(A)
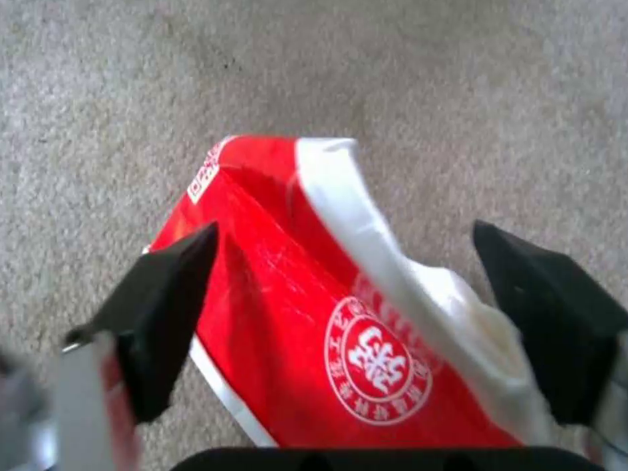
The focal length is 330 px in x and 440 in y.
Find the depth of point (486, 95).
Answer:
17.8 centimetres
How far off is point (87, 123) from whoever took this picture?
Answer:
16.0 centimetres
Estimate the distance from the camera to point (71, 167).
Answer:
15.4 centimetres
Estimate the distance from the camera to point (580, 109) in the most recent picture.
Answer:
18.1 centimetres
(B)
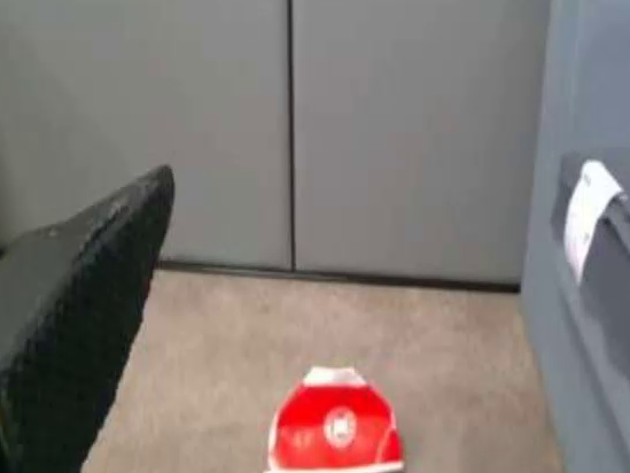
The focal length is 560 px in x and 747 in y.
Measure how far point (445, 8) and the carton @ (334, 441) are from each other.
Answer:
52.6 centimetres
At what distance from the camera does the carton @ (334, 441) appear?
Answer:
72.3 centimetres
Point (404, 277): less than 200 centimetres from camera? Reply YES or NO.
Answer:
YES
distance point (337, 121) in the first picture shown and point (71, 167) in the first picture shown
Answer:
13.0 centimetres
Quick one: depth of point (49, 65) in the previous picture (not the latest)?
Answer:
16.6 centimetres
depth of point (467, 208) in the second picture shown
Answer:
99.8 centimetres
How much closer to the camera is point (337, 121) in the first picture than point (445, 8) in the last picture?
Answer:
70.3 centimetres
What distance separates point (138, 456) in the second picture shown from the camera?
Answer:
76.0 centimetres
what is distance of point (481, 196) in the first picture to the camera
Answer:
16.3 centimetres
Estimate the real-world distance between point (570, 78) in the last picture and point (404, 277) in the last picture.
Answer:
45.7 centimetres
